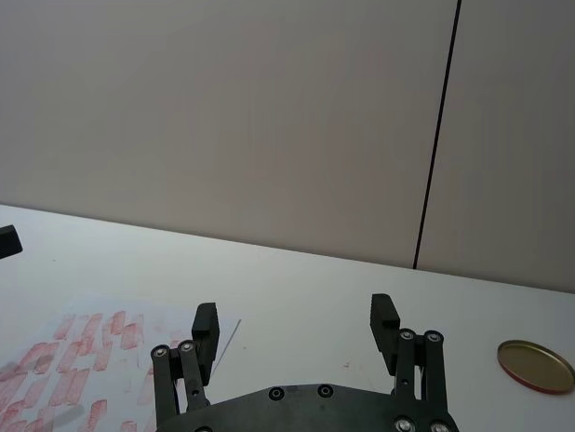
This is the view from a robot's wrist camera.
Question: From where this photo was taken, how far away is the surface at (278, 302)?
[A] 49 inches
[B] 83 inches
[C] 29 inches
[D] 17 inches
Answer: D

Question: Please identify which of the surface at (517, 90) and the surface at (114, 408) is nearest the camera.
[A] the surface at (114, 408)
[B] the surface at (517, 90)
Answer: A

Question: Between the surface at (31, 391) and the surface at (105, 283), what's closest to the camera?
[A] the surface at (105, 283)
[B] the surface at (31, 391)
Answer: B

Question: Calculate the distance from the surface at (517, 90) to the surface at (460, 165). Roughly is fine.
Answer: 4 inches

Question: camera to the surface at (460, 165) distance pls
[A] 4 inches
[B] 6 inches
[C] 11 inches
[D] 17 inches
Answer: D

